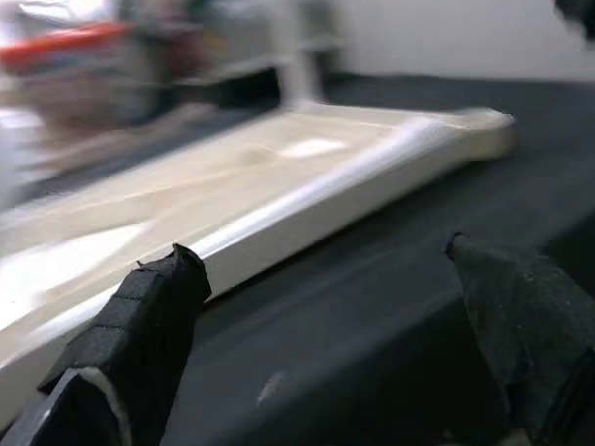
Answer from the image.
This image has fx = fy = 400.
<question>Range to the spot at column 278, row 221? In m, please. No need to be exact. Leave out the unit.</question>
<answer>0.34</answer>
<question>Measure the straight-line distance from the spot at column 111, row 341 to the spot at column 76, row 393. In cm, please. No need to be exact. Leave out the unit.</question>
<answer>1</answer>
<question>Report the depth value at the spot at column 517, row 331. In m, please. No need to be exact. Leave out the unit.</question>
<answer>0.07</answer>
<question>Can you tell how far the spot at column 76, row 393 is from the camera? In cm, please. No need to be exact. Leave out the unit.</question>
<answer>6</answer>
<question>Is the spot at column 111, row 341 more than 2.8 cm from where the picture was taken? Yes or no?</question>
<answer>yes</answer>
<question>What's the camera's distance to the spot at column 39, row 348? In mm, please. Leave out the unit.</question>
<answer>267</answer>
